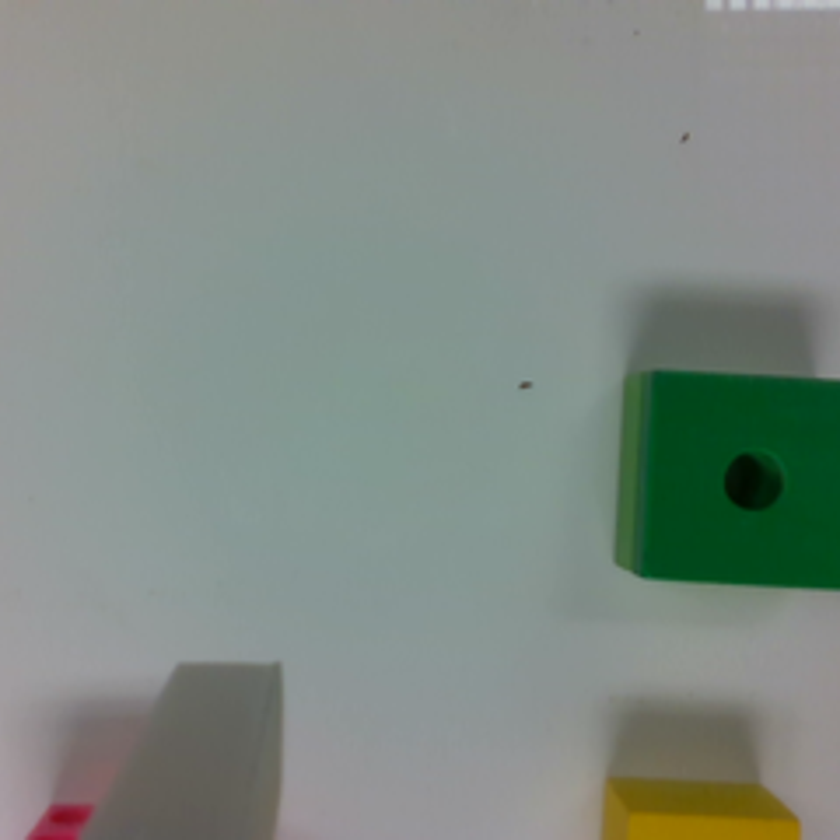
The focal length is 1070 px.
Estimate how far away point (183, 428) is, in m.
0.331
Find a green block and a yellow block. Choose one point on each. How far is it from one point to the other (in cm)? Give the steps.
Green block: pixel (740, 477), depth ≈ 31.9 cm
Yellow block: pixel (698, 810), depth ≈ 31.1 cm
Difference in the image plane ≈ 9.6 cm
Depth difference = 31.9 − 31.1 = 0.8 cm
Total distance = √(difference in the image plane² + depth difference²) = √(9.6² + 0.8²) = 9.6 cm
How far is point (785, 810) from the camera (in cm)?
31.3
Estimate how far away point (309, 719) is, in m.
0.332
